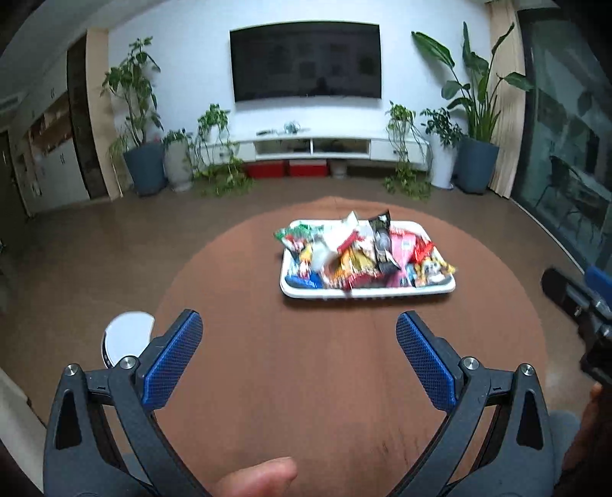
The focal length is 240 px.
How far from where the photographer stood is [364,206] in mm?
683

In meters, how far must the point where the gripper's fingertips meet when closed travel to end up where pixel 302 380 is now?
0.21

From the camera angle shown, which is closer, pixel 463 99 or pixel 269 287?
pixel 269 287

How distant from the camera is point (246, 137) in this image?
2.08 m

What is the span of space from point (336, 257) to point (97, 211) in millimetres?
3082

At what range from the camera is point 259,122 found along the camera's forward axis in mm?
2172

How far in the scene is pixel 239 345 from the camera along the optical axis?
333 mm

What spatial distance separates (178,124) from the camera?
6.814 ft

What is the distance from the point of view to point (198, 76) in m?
1.82

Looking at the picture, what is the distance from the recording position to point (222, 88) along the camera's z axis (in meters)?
1.92

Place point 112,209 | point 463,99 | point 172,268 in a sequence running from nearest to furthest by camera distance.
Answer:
point 172,268 → point 463,99 → point 112,209

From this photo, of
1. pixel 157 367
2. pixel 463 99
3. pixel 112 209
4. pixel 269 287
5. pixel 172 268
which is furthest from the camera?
pixel 112 209

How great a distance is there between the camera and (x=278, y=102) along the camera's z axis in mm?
2055

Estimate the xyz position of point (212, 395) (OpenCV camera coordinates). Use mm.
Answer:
(-117, 205, 262)

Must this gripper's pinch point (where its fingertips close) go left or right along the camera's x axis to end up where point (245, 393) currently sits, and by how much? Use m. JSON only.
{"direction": "left", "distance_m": 0.071}

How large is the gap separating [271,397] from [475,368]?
271 mm

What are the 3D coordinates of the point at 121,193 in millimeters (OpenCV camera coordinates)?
(-2294, -692, 2396)

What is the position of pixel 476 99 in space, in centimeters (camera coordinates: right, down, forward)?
(182.3, -149.9, 153.0)

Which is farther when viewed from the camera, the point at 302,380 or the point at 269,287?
the point at 269,287

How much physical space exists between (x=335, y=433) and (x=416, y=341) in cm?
22.1

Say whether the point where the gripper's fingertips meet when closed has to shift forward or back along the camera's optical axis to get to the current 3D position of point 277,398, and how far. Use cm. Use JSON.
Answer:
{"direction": "forward", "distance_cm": 13.1}

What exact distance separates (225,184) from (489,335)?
7.628ft

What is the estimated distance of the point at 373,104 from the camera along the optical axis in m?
1.98

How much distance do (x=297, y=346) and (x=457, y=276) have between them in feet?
1.18

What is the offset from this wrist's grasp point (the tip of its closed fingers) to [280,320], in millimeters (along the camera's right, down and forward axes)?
(-29, 86, 240)

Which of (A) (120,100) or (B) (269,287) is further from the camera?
(A) (120,100)

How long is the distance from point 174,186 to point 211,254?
7.060 feet
